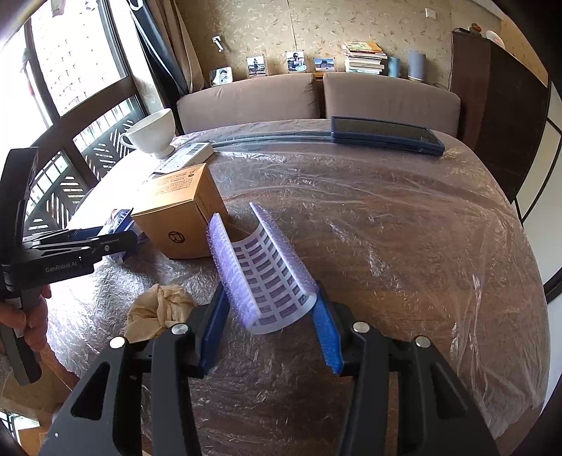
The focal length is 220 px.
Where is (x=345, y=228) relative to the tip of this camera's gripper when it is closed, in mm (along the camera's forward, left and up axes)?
(34, -57, 43)

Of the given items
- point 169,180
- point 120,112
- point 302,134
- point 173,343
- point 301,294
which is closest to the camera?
point 173,343

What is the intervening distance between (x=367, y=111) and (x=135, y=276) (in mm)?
1338

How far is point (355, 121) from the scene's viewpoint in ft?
0.826

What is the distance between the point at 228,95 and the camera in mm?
1119

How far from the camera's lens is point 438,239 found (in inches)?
5.45

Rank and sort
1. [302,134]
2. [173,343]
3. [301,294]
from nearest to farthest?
[173,343] < [301,294] < [302,134]

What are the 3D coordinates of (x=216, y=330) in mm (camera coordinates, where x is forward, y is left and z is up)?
(85, 23, -40)

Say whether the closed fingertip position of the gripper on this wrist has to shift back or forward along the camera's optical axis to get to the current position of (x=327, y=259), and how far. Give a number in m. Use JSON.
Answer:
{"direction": "forward", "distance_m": 0.021}

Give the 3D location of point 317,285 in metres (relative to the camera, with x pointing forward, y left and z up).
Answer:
(0.107, -0.024, -0.025)

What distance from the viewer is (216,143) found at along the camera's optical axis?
299 mm

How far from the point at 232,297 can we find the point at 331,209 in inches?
4.56

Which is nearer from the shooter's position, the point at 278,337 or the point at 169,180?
the point at 278,337

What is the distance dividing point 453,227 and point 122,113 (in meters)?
1.744

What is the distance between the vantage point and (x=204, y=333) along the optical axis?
0.248 ft

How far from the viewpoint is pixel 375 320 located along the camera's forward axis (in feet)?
0.381

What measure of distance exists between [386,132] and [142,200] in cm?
28.0

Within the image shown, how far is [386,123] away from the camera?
24.3 cm

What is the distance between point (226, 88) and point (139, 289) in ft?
4.494

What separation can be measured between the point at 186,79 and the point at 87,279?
4.897 ft

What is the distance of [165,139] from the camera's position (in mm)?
295

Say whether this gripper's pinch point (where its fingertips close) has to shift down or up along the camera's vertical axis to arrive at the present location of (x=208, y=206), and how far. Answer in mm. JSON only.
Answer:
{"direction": "up", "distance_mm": 59}

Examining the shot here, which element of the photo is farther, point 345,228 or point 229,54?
point 229,54

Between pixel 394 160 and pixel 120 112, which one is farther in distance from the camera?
pixel 120 112

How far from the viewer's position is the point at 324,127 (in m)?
0.283

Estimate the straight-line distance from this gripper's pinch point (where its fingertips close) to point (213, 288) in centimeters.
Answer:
4.8

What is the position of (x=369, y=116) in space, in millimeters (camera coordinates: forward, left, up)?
(1042, -583, 709)
